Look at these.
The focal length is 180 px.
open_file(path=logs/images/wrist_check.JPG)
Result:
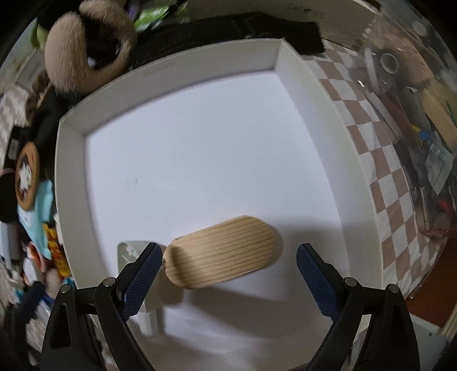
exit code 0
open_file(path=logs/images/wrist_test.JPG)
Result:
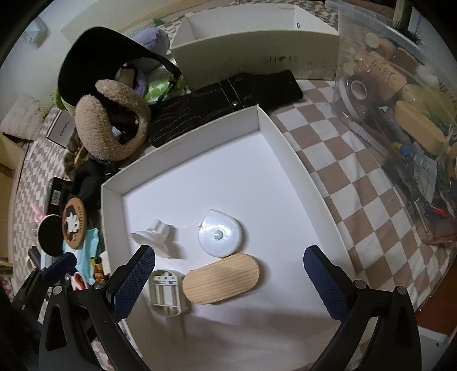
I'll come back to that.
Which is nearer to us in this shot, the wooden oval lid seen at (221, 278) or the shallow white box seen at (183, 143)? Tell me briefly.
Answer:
The wooden oval lid, it seems.
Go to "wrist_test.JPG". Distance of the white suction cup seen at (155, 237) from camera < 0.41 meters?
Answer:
Yes
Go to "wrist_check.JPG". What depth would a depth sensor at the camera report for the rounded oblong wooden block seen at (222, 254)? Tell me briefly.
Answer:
Roughly 0.128 meters from the viewpoint.
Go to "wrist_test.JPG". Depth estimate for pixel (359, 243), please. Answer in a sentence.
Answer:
I'd estimate 0.177 meters.
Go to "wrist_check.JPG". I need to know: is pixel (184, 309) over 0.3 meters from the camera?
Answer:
No
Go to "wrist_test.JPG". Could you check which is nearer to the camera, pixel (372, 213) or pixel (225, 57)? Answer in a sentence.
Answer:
I'd say pixel (372, 213).
